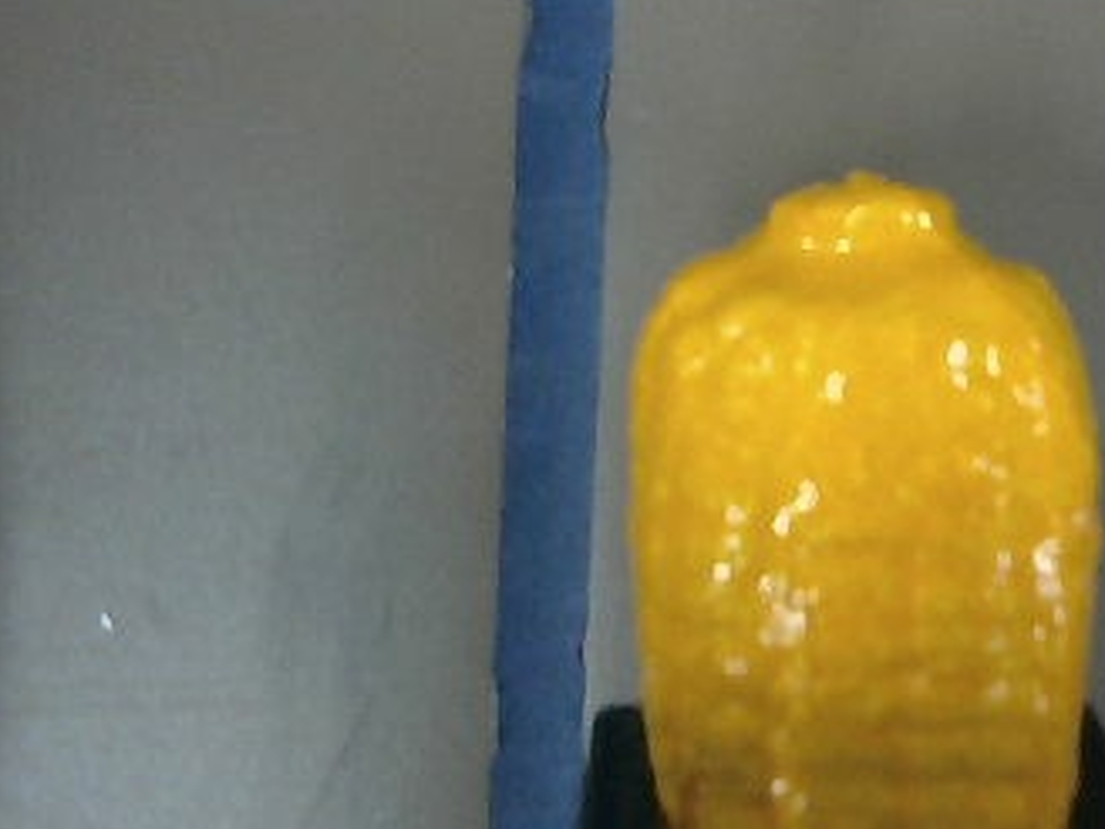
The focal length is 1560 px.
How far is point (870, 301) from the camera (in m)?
0.137
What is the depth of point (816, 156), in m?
0.169
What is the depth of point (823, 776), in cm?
13.1
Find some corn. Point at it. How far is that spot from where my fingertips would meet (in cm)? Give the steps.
Where the fingertips would meet: at (846, 811), depth ≈ 16.0 cm
Corn: at (867, 537), depth ≈ 13.2 cm
Forward = object depth - fingertip depth = 13.2 - 16.0 = -2.8 cm
Right of the fingertips ≈ 0.0 cm
Down from the fingertips ≈ -3.4 cm
Distance = sqrt(forward^2 + right^2 + down^2) = sqrt((-2.8)^2 + 0.0^2 + (-3.4)^2) = 4.4 cm
